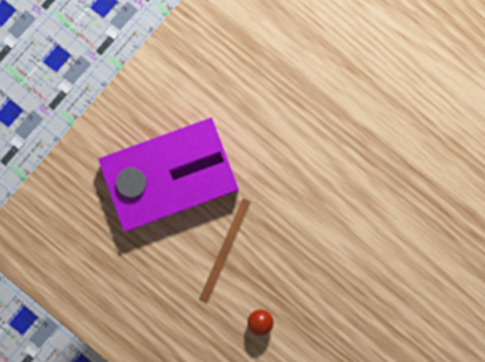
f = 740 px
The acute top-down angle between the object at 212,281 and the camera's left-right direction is 67°.
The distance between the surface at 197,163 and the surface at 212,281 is 0.20 m.
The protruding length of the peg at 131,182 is 0.01 m.
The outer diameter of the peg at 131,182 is 0.05 m.
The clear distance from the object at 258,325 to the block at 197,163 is 0.19 m.
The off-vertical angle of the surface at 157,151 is 90°.
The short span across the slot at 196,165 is 0.02 m.
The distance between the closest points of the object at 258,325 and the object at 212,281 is 0.07 m.
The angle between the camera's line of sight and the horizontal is 85°.
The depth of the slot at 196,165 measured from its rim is 0.03 m.
